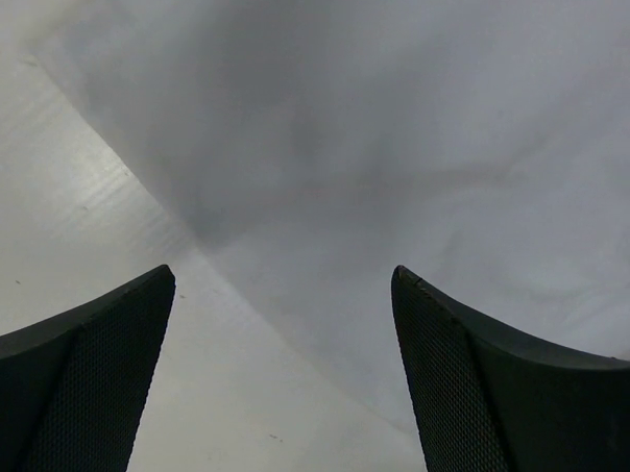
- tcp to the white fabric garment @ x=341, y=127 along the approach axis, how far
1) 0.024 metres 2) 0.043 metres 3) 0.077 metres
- 3
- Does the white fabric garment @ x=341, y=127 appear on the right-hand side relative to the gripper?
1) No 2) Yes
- 2
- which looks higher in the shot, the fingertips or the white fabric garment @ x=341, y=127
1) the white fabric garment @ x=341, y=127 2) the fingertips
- 1
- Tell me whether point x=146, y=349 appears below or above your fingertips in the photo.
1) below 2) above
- 1
